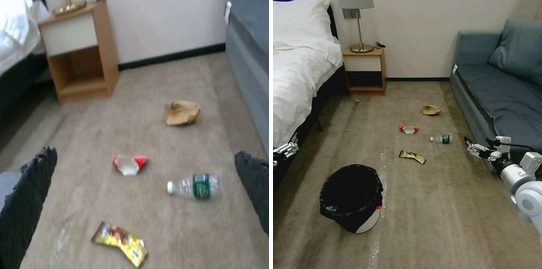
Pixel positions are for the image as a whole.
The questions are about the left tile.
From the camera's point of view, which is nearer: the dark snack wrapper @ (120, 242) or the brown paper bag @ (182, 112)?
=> Out of the dark snack wrapper @ (120, 242) and the brown paper bag @ (182, 112), closest to the camera is the dark snack wrapper.
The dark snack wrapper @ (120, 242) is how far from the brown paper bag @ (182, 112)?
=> From the brown paper bag @ (182, 112) to the dark snack wrapper @ (120, 242) it is 61.7cm.
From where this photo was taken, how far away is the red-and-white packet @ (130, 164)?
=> The distance from the camera to the red-and-white packet @ (130, 164) is 92.6cm.
